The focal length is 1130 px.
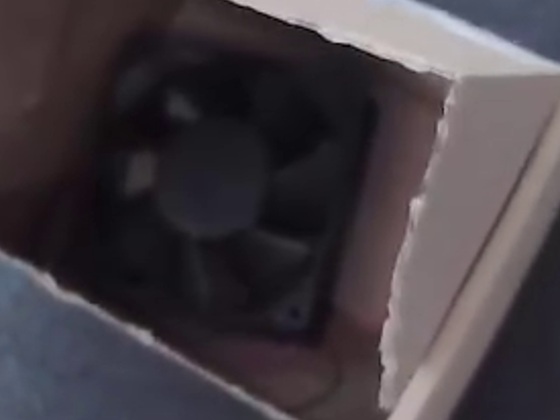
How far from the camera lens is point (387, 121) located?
0.408 m

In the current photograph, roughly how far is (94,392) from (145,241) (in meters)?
0.061

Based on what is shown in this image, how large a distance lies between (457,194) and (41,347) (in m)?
0.228

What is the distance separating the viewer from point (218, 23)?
0.435m

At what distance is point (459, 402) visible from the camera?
0.380 m

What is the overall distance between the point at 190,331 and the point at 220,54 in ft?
0.328

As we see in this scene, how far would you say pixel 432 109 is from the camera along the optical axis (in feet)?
1.334

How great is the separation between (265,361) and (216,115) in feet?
0.295

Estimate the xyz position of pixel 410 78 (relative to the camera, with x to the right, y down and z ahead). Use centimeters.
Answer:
(4.7, -4.8, 40.0)

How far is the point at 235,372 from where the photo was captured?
39.5 centimetres

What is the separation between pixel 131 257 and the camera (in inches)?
15.74

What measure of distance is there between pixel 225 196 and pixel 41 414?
0.111 meters

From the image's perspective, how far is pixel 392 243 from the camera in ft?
1.304

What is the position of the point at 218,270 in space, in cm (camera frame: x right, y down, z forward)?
(-2.1, 2.1, 39.0)

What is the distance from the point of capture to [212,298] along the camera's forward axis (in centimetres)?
38.8

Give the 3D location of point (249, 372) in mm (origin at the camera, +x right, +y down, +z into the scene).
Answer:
(-11, 57, 394)

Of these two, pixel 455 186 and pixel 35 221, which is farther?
pixel 35 221

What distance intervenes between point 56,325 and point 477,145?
229mm

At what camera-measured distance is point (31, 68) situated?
36.7cm

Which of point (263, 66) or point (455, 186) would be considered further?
point (263, 66)

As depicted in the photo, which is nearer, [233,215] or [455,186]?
[455,186]
